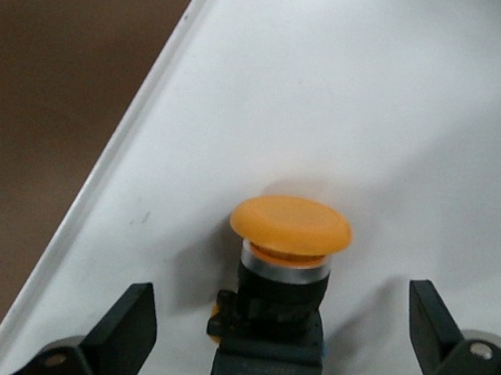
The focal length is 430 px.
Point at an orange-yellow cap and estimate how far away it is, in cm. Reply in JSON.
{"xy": [289, 224], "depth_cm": 13.6}
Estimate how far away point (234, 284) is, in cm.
16.5
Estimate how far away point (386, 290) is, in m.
0.167
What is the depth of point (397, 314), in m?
0.168
